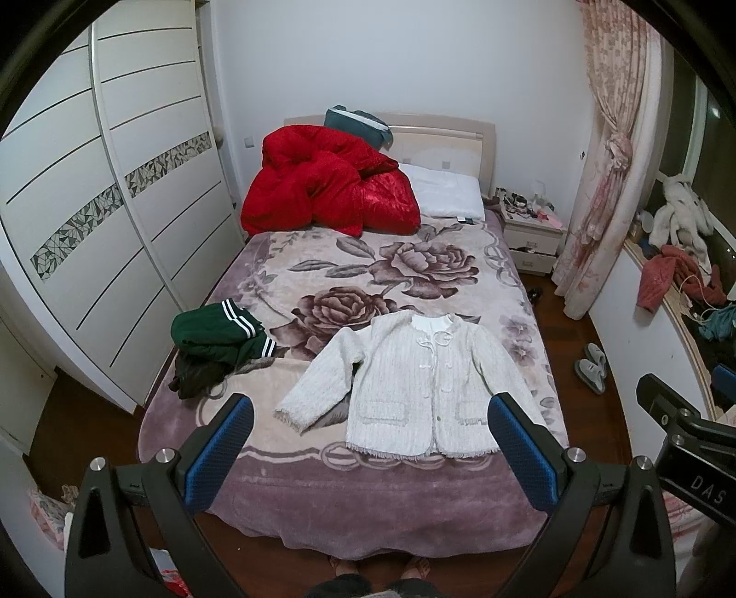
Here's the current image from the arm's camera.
Input: Give the depth of the point at (261,171) relative to the camera. Report lengths in metres.
Output: Estimated at 1.46 meters.
Input: Give the depth of the point at (348,198) relative to the camera. Report lengths in metres.
Output: Estimated at 1.34 meters.
Input: Give the depth of the point at (167,320) relative to the camera. Report lengths in metres.
Output: Estimated at 1.43 meters.
Input: Give the depth of the point at (220,151) relative to the camera. Report lengths in metres.
Output: Estimated at 1.72 meters.
Input: Give the depth of the point at (346,440) relative to the camera. Report lengths in metres.
Output: Estimated at 0.70 meters.
